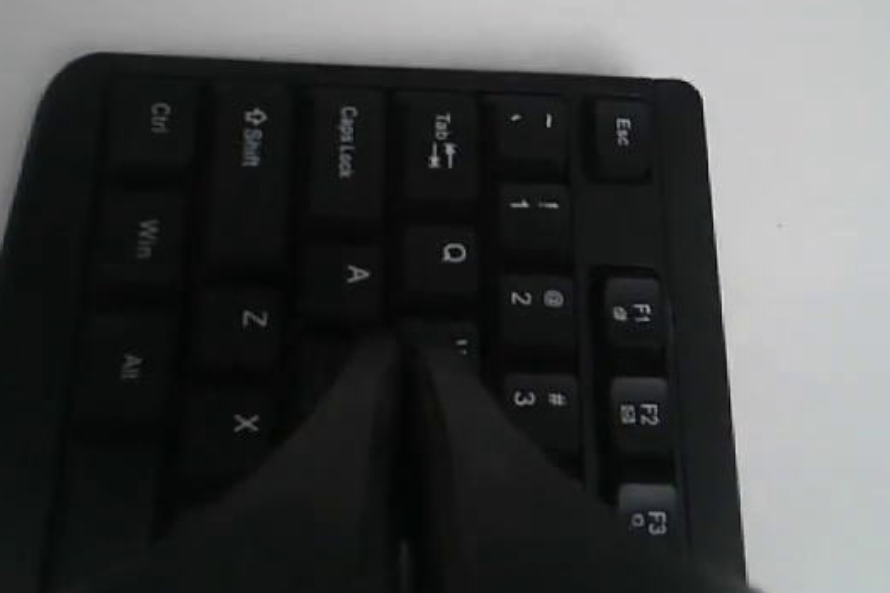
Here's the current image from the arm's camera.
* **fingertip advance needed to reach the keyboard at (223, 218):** 1.9in
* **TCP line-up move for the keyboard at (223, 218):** left: 1.3in and up: 0.6in
